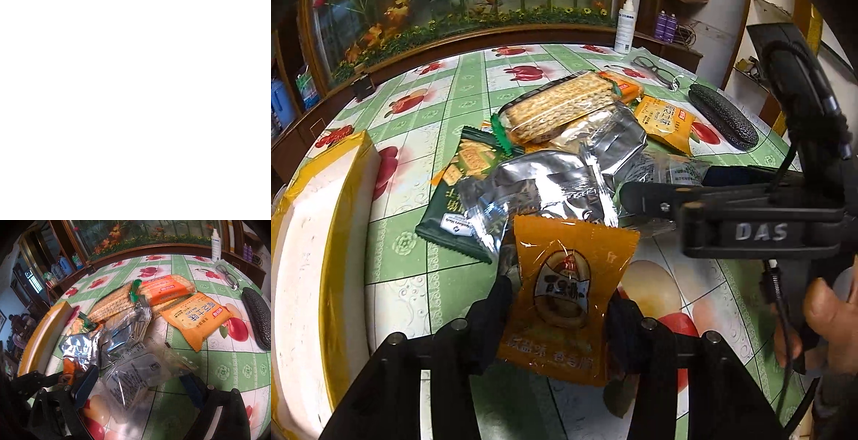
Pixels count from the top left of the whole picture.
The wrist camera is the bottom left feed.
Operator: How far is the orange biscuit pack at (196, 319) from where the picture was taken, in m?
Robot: 0.125 meters.
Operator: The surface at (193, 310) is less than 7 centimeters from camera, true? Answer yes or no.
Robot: No.
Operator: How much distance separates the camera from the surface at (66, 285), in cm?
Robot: 120.4 centimeters.
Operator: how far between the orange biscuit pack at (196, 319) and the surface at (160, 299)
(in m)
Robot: 0.061 meters.
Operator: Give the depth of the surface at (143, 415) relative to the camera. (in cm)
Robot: 9.4 centimeters.
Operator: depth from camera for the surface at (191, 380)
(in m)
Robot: 0.076 meters.
